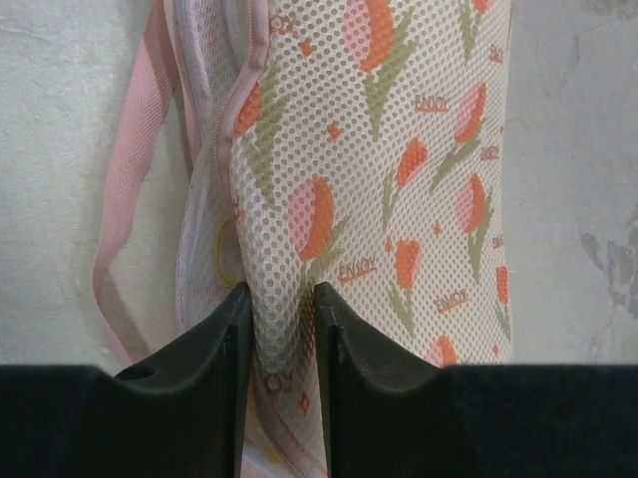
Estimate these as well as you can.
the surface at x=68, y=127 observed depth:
16.6 cm
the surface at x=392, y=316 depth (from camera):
18.0 cm
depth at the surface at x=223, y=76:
16.1 cm
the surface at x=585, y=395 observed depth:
3.4 cm
